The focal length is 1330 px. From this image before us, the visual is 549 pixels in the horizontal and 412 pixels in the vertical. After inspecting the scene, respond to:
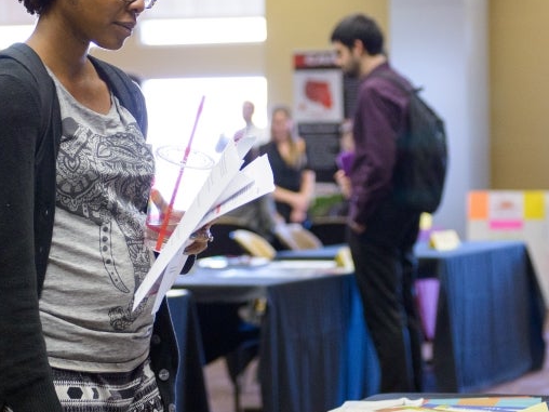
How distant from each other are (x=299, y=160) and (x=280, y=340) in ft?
16.5

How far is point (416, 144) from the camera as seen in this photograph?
198 inches

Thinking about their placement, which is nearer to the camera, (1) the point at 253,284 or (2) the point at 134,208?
(2) the point at 134,208

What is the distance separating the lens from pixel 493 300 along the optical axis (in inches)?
251

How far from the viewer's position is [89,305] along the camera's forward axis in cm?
181

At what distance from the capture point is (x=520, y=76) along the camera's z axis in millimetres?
11011

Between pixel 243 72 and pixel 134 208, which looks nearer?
pixel 134 208

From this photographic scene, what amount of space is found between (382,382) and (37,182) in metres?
3.53

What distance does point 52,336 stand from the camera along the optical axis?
1.78 metres

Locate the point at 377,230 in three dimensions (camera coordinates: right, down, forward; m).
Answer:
(0.38, 0.09, 4.95)

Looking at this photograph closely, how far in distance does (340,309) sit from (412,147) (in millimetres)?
671

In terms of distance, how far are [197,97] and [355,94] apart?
1519mm

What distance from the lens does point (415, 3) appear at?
10.5 meters

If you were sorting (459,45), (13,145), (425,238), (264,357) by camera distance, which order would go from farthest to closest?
1. (459,45)
2. (425,238)
3. (264,357)
4. (13,145)

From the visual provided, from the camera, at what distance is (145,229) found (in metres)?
1.89

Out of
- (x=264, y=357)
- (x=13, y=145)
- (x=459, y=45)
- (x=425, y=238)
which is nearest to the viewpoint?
(x=13, y=145)

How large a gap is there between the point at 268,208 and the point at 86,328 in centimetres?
598

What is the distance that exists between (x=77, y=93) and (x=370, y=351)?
142 inches

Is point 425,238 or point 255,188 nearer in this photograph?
point 255,188

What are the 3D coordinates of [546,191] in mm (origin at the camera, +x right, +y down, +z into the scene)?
(2130, -109, 10330)

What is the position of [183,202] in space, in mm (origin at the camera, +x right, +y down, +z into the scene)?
(-142, -5, 2114)

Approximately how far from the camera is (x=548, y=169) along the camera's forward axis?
10.9 metres

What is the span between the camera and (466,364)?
5954 mm
